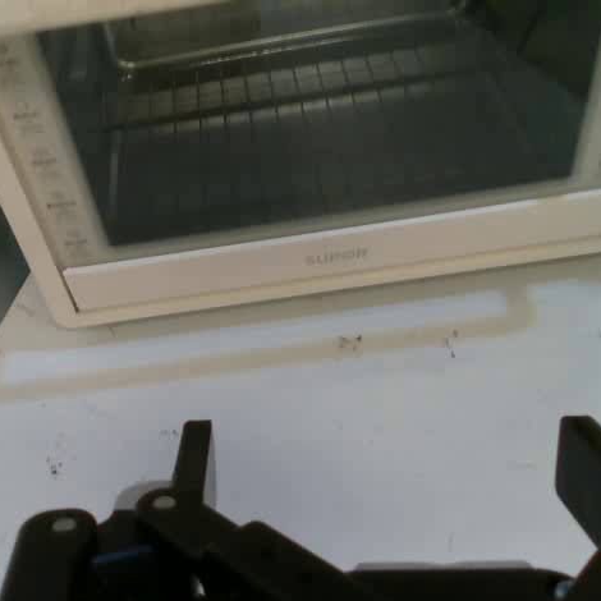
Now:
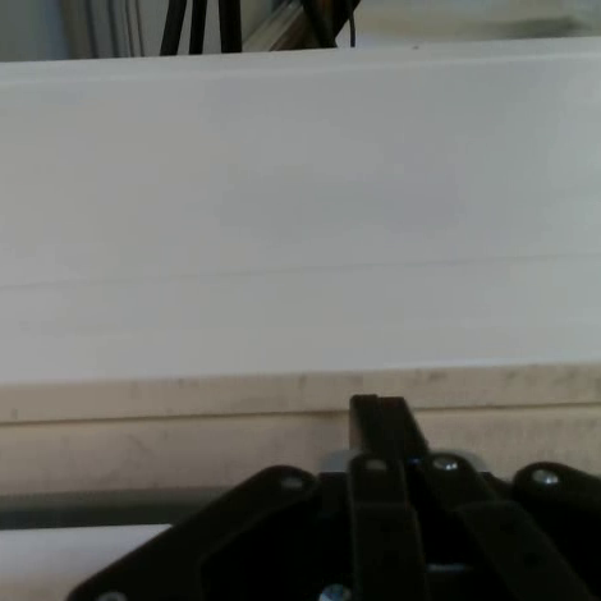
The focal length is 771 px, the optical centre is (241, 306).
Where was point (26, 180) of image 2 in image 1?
out of view
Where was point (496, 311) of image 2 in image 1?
out of view
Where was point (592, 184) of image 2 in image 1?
out of view
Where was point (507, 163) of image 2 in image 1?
out of view
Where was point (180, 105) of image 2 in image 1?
out of view
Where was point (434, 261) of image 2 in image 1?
out of view
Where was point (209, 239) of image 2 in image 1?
out of view
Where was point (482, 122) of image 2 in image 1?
out of view
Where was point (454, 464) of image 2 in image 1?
on the gripper
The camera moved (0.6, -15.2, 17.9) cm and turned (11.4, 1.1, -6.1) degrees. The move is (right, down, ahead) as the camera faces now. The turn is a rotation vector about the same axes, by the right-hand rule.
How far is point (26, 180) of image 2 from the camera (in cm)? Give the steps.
In image 1: out of view, so can't triangulate
Depth by eye: about 34.8 cm
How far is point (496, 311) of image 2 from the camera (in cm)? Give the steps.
In image 1: out of view, so can't triangulate
Depth by eye: about 25.2 cm
